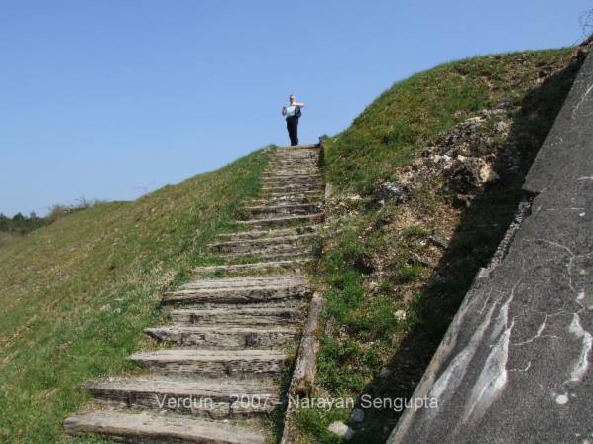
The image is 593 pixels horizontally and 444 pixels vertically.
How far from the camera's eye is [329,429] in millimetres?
4191

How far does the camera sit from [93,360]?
610 centimetres

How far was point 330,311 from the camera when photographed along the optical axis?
18.8ft

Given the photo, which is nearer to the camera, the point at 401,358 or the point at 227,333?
the point at 401,358

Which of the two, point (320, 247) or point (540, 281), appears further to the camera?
point (320, 247)

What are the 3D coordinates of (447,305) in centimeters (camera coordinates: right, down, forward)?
(167, 92, 511)

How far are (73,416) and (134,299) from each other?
2934 millimetres

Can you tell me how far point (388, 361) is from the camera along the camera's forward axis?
4734mm

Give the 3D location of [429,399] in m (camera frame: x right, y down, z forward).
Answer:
(0.84, 1.12, 2.91)

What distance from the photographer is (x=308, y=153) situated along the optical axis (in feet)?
52.7

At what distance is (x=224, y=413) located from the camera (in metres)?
4.81

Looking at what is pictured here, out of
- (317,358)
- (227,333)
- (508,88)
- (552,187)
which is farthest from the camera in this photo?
(508,88)

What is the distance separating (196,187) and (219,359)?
10875mm

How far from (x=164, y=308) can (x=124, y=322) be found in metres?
0.60

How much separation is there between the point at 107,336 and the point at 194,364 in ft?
6.27

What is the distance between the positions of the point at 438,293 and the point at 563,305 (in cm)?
242

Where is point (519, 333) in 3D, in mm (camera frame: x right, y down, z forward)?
(1409, 706, 2934)

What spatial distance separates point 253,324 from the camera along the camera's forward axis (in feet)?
20.6

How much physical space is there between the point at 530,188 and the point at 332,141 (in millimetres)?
11080

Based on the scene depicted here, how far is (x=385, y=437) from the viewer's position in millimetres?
3961

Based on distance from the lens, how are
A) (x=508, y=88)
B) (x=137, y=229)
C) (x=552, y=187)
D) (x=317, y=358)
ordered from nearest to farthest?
(x=552, y=187)
(x=317, y=358)
(x=508, y=88)
(x=137, y=229)

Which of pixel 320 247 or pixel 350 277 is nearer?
pixel 350 277

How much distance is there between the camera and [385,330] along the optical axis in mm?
5098
